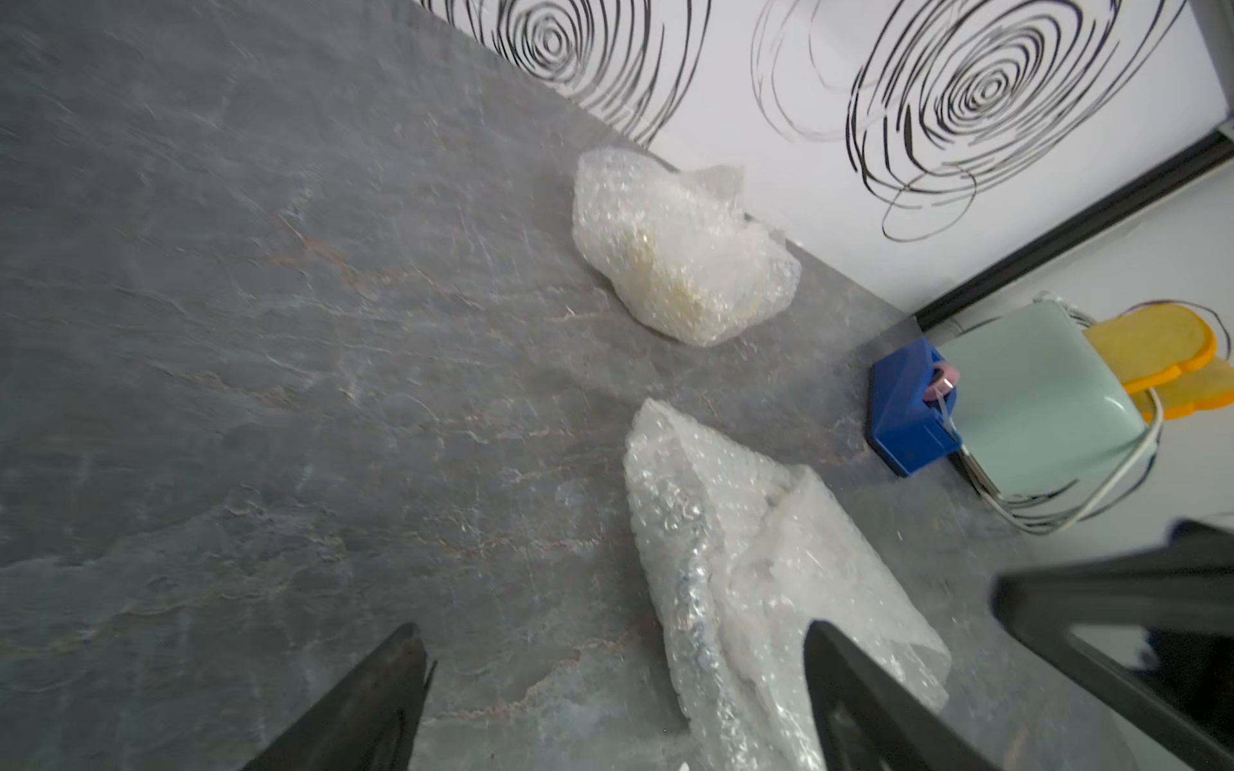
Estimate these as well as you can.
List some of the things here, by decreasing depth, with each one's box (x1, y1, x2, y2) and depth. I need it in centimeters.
- light green box: [939, 301, 1145, 497], 47.3 cm
- blue plastic box: [867, 338, 961, 477], 43.1 cm
- bubble wrap: [573, 149, 801, 346], 27.9 cm
- bubble wrap: [625, 400, 951, 771], 20.2 cm

